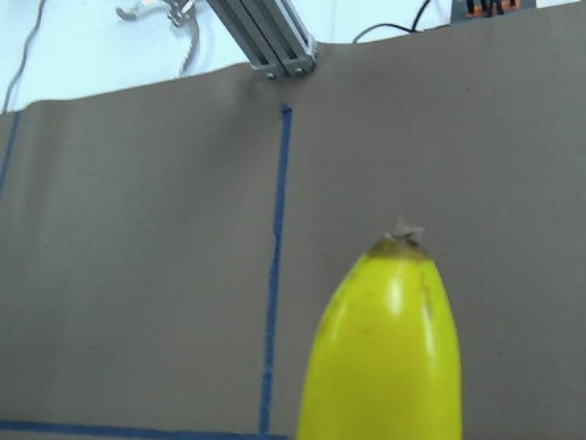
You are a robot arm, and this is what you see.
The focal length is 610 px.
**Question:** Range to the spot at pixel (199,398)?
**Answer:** The camera is separated from the spot at pixel (199,398) by 559 mm.

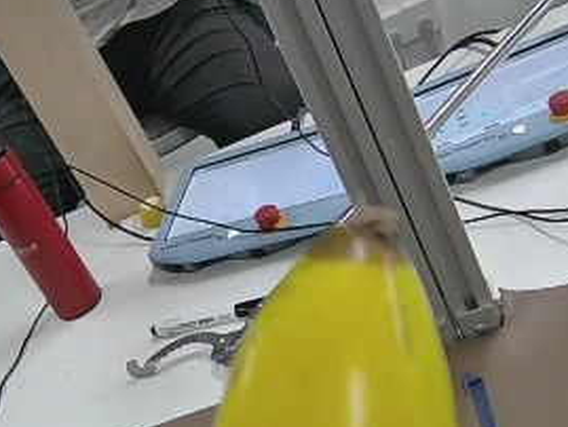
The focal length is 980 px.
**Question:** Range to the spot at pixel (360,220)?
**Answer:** The camera is separated from the spot at pixel (360,220) by 156 mm.

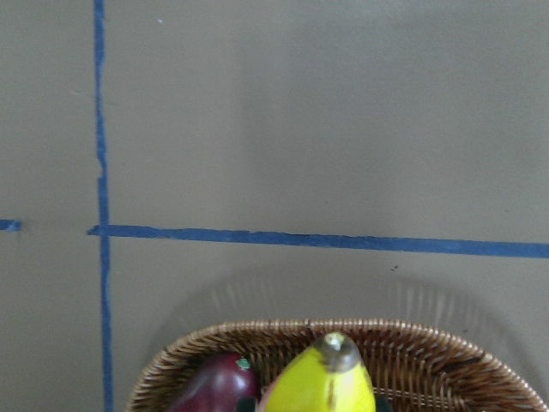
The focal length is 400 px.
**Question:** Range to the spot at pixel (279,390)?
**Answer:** The camera is separated from the spot at pixel (279,390) by 213 mm.

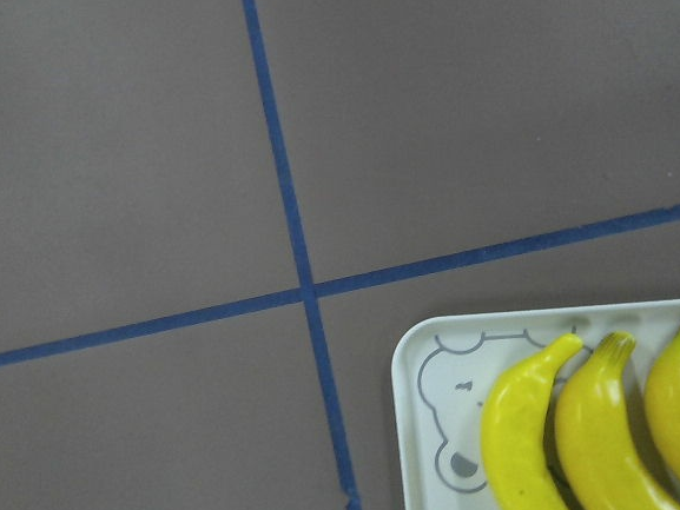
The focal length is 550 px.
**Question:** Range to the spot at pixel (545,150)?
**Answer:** The camera is separated from the spot at pixel (545,150) by 364 mm.

